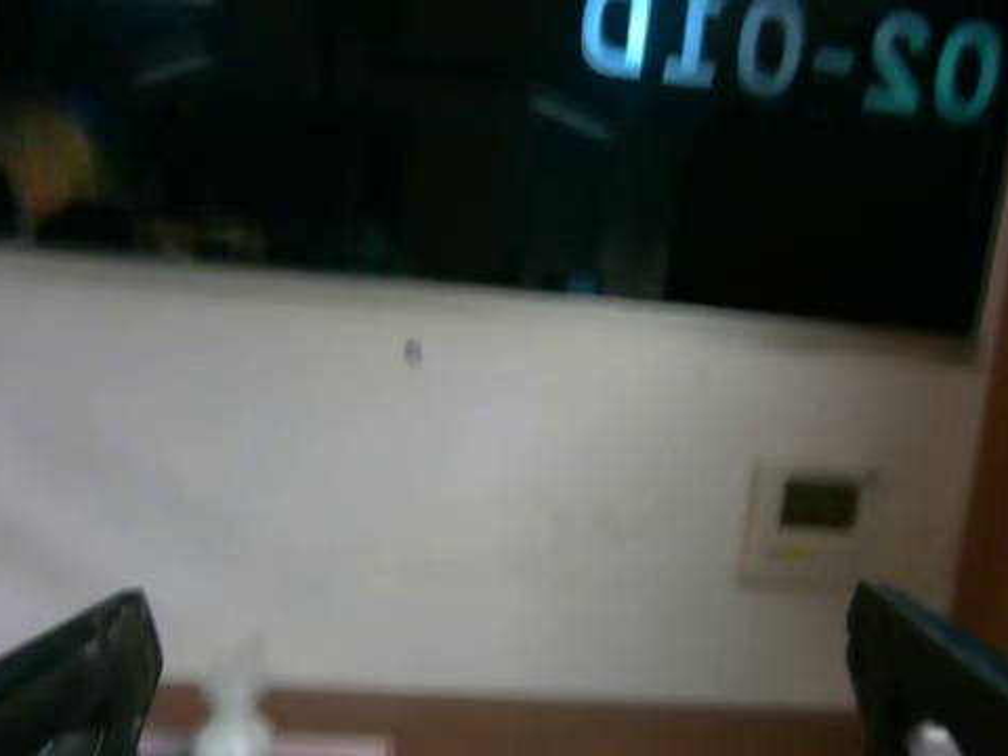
the wall thermostat measured width: 5 inches
